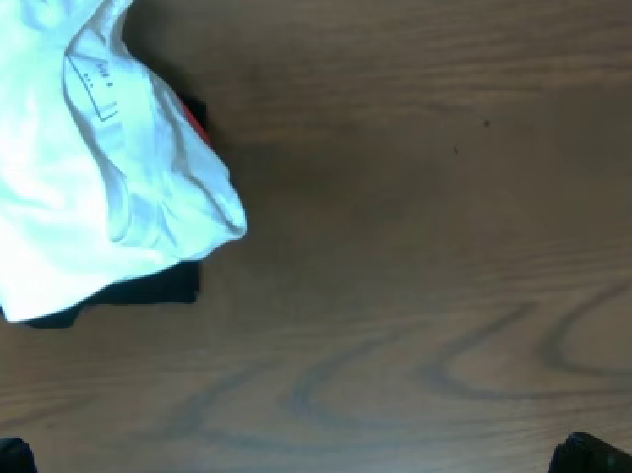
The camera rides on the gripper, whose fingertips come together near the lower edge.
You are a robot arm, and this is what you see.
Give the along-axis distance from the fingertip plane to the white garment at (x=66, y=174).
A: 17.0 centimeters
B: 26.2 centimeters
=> B: 26.2 centimeters
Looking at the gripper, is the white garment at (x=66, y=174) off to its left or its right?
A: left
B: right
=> A: left
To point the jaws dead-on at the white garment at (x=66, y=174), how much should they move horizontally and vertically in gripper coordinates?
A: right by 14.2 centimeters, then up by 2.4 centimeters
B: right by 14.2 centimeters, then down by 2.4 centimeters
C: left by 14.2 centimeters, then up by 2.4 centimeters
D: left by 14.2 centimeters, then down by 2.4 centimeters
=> D: left by 14.2 centimeters, then down by 2.4 centimeters
